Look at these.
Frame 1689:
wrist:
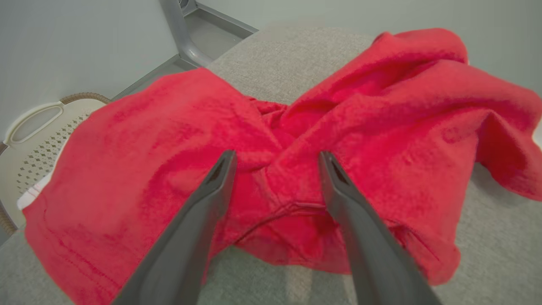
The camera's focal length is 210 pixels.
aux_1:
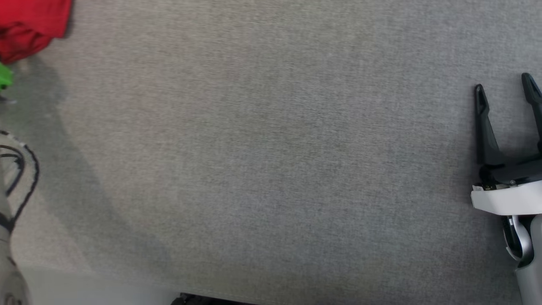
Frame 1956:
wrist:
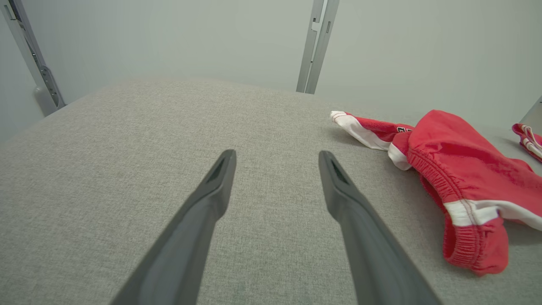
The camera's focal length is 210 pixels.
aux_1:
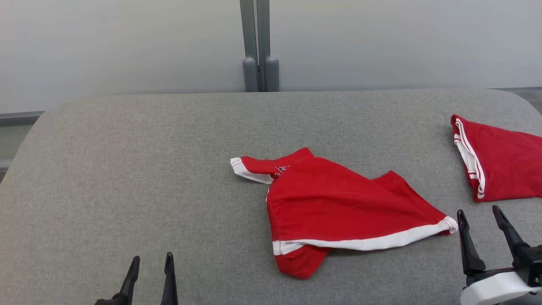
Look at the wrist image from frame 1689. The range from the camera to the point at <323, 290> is one hundred ten millimetres.
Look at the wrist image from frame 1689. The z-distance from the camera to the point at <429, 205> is ninety-seven millimetres.
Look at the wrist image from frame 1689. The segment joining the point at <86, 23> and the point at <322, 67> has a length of four hundred fifty-three millimetres.
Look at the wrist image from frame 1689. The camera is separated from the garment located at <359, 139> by one hundred eleven millimetres.
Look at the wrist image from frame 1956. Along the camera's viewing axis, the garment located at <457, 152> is two hundred twenty-two millimetres out.
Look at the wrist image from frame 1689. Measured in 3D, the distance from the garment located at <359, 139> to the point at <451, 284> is one hundred one millimetres.
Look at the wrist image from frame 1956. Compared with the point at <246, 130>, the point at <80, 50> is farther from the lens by four hundred forty-seven millimetres.
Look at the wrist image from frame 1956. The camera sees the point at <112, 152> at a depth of two hundred forty-one millimetres.
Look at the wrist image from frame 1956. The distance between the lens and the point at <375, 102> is eight hundred fifteen millimetres.
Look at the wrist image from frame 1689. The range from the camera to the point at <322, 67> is one hundred ninety-nine millimetres.
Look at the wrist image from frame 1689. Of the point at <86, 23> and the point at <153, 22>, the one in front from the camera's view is the point at <86, 23>.
